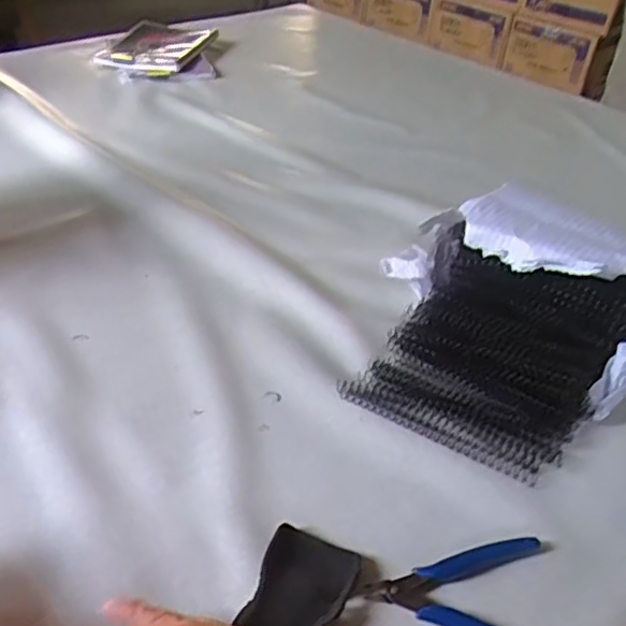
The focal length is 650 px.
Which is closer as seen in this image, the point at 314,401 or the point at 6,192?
the point at 314,401

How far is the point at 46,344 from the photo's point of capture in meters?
0.577

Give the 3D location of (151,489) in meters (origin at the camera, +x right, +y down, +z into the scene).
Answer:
(-0.117, 0.128, 0.468)

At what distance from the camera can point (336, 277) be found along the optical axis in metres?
0.703

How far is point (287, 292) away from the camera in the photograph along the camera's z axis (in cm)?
65.1

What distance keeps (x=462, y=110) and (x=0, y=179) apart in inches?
27.02

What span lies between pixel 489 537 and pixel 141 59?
946 millimetres

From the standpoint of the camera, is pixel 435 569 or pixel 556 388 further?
pixel 556 388

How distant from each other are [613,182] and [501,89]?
0.734 ft

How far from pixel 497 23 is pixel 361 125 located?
112.9 centimetres

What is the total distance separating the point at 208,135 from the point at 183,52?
0.271 meters

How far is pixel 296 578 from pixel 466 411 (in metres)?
0.204

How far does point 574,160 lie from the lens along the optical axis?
1.070 meters

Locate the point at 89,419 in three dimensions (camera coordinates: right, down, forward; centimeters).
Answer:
(-17.9, 8.5, 51.5)

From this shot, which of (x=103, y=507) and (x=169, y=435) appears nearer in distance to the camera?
(x=103, y=507)

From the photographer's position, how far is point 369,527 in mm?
454

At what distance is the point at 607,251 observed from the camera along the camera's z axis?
20.58 inches

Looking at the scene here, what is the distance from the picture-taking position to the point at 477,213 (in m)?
0.565

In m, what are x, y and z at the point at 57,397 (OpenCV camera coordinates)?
(-0.209, 0.070, 0.527)

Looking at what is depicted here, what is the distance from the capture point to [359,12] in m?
2.162

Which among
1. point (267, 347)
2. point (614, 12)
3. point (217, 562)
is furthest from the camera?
point (614, 12)

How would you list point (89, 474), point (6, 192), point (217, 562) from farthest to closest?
1. point (6, 192)
2. point (89, 474)
3. point (217, 562)

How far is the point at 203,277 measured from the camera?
2.192ft
